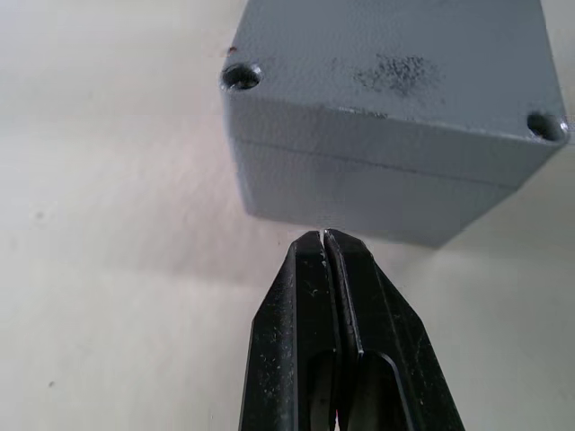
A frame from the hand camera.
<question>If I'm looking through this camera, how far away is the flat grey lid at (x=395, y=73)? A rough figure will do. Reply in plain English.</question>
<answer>Along the camera's viewing axis, the flat grey lid at (x=395, y=73) is 8 centimeters out.</answer>
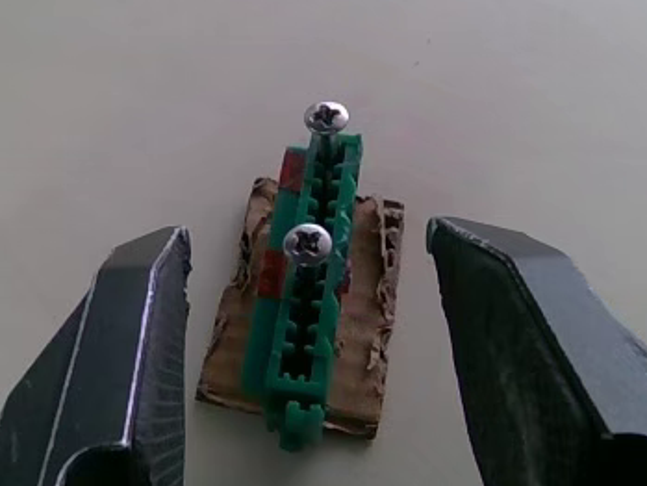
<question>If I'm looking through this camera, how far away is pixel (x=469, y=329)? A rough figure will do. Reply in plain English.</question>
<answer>Along the camera's viewing axis, pixel (x=469, y=329) is 9 centimeters out.</answer>
